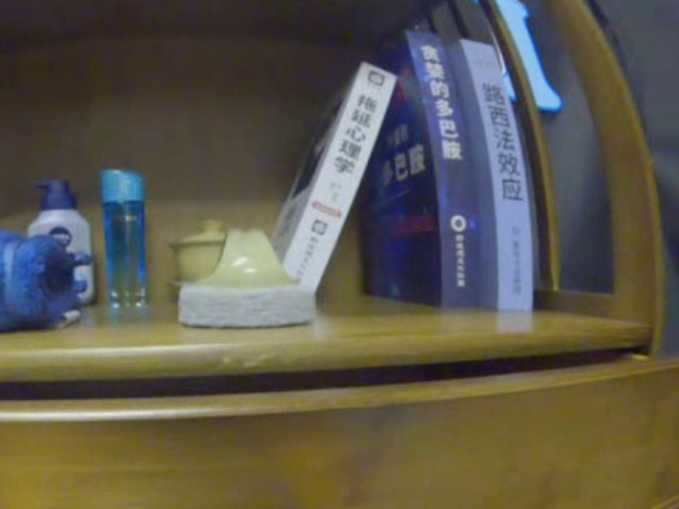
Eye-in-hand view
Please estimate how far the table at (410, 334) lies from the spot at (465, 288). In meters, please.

My estimate is 0.180 m.

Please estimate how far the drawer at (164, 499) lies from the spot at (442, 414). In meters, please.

My estimate is 0.095 m.

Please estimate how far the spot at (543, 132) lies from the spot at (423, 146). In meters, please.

My estimate is 0.107 m.

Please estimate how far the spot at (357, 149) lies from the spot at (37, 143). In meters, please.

My estimate is 0.340 m.

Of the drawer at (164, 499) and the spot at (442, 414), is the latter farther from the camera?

Yes

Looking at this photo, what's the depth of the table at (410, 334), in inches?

8.8 in, roughly.

